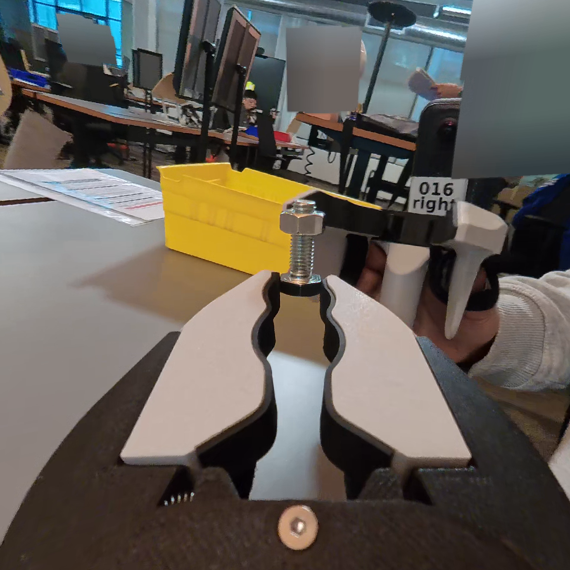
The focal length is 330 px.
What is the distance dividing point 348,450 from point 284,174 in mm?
4195

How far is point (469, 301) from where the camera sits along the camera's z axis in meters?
0.185

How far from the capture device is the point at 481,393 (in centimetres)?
7.3

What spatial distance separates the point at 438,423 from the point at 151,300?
318 millimetres

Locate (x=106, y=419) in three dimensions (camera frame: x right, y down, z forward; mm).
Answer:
(-38, 29, 72)

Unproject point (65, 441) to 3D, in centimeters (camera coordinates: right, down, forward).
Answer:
(-4.3, 3.1, 6.8)

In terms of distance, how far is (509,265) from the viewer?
6.422ft

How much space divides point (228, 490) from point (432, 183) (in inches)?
9.73

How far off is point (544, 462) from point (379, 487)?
0.033m

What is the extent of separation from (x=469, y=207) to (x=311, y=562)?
4.93 inches

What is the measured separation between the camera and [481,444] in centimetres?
6.2

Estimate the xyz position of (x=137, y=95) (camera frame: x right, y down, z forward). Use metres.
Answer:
(-1.695, -2.194, 4.091)

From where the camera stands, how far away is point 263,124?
349.2cm

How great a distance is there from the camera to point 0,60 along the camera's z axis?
36.6cm

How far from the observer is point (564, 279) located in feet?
0.967

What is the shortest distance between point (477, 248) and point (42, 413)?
0.818 ft

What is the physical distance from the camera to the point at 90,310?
0.998 ft

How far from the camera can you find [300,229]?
123 millimetres
